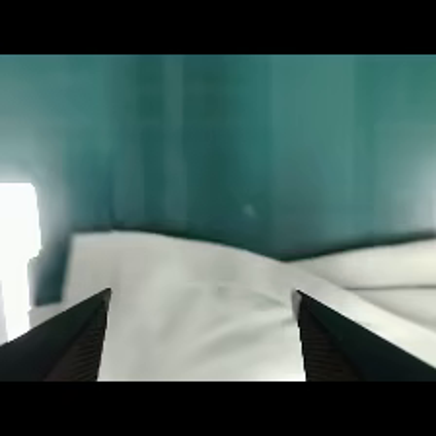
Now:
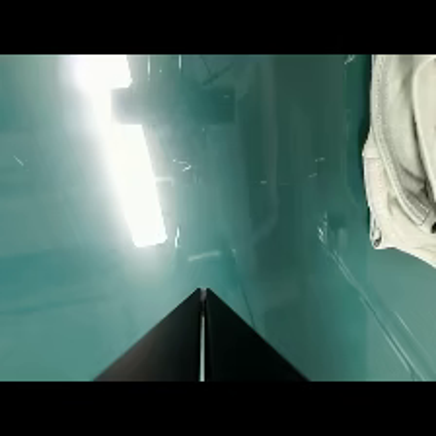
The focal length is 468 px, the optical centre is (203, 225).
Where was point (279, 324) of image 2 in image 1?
out of view
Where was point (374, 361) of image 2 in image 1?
out of view
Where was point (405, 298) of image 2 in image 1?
out of view
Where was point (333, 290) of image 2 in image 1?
out of view
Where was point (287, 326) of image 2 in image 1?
out of view
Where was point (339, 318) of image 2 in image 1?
out of view
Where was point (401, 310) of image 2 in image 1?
out of view
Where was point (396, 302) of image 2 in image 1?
out of view
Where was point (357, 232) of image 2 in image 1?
out of view
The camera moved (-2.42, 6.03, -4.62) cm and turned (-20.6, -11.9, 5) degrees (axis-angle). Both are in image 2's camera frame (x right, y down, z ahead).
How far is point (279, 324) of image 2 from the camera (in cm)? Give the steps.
In image 1: out of view, so can't triangulate
Depth by eye ~ 37.7 cm
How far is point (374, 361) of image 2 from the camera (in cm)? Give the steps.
In image 1: out of view, so can't triangulate
Depth by eye ~ 40.0 cm
